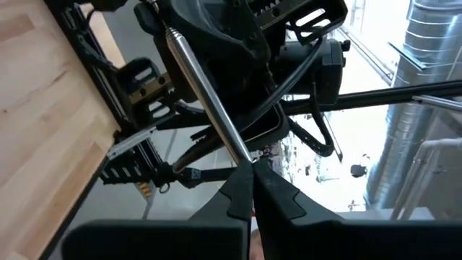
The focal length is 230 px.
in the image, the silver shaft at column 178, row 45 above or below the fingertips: above
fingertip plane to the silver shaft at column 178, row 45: 1.2 inches
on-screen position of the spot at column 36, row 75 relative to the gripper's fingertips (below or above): above
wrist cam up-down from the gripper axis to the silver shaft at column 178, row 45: up: 2.2 inches
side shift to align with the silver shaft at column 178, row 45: left: 1.5 inches
